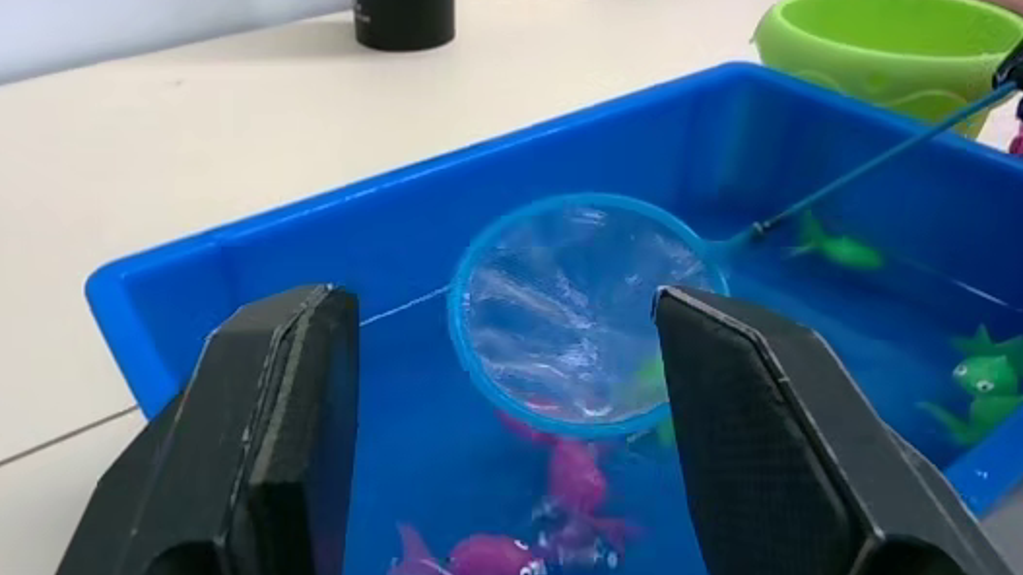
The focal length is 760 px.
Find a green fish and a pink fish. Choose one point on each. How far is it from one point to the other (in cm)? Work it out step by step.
Green fish: at (851, 253), depth ≈ 32.0 cm
Pink fish: at (490, 564), depth ≈ 19.8 cm
Gap in the image plane ≈ 18.5 cm
Depth gap = 32.0 − 19.8 = 12.2 cm
Distance = √(gap in the image plane² + depth gap²) = √(18.5² + 12.2²) = 22.2 cm
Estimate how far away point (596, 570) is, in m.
0.200
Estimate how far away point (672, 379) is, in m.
0.089
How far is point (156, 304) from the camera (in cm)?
23.0
